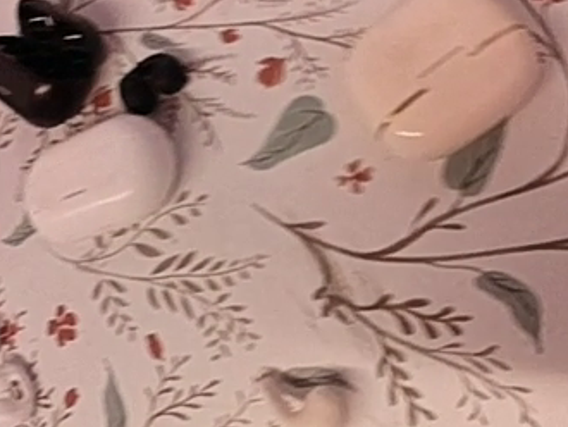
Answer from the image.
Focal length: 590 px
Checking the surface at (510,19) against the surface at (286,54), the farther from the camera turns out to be the surface at (286,54).
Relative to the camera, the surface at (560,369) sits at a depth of 14.7cm.
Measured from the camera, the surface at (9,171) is 25.2cm away.
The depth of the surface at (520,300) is 15.5cm.
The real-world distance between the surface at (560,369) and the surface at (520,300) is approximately 2.3cm.
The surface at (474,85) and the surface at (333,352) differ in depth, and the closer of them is the surface at (474,85).
